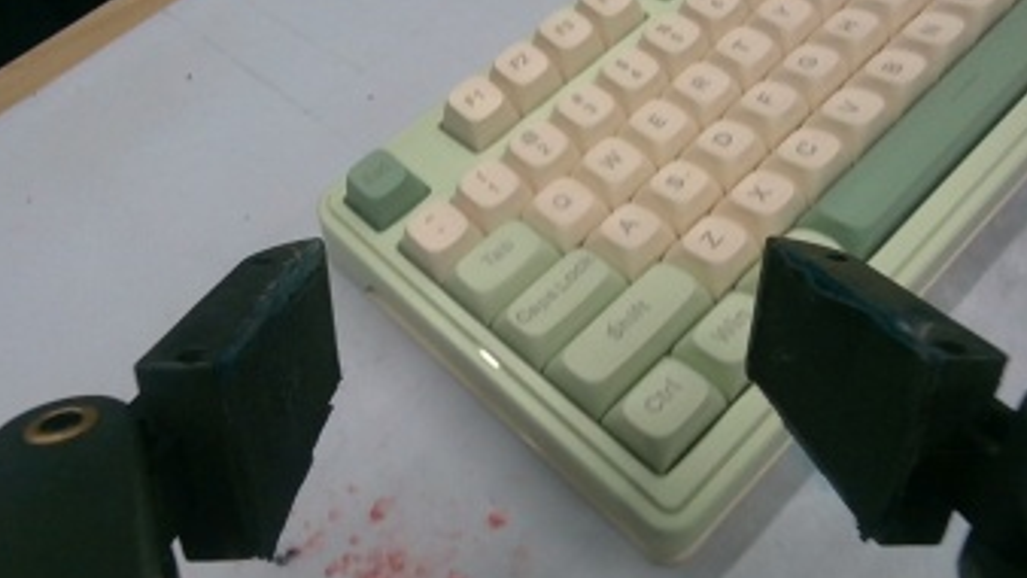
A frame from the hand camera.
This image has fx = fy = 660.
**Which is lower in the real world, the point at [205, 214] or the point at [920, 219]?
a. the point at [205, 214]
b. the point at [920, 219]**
a

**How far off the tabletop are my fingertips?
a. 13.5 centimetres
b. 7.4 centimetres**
b

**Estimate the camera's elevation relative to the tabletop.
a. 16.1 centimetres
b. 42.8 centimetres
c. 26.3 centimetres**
a

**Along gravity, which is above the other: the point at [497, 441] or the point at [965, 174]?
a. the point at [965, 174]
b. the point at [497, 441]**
a

